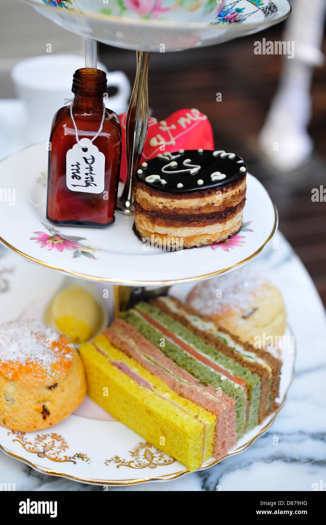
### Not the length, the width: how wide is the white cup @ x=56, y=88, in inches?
Roughly 3.9 in.

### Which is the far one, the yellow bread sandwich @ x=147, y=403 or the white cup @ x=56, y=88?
Farther: the white cup

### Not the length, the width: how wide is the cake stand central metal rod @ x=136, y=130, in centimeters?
It's about 1.2 cm across.

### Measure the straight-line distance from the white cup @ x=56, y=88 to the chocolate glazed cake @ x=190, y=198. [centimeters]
23.3 cm

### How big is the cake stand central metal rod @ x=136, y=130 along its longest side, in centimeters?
It measures roughly 10.5 cm.

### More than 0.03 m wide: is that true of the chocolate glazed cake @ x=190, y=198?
yes

